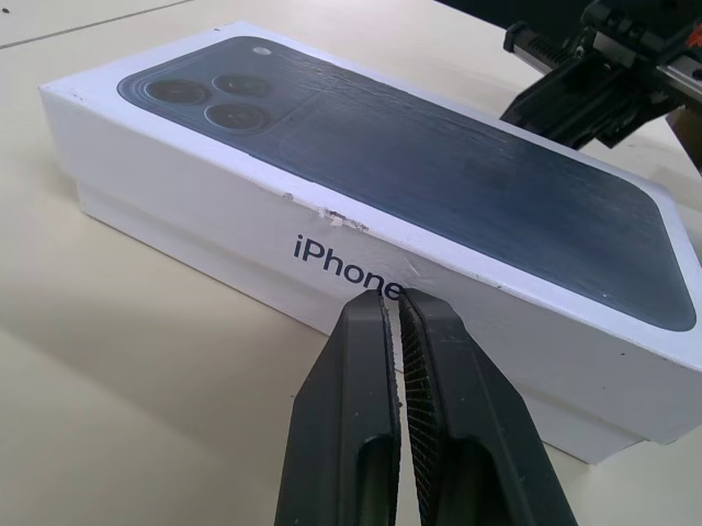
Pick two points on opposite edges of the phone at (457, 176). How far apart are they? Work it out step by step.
Actual size: about 16.6 cm
Opposite edges: (177, 59), (679, 269)
Size in pixels = sqrt((679 - 177)^2 + (269 - 59)^2) = 544 px
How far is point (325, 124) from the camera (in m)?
0.129
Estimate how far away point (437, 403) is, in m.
0.062
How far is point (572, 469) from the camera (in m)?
0.128
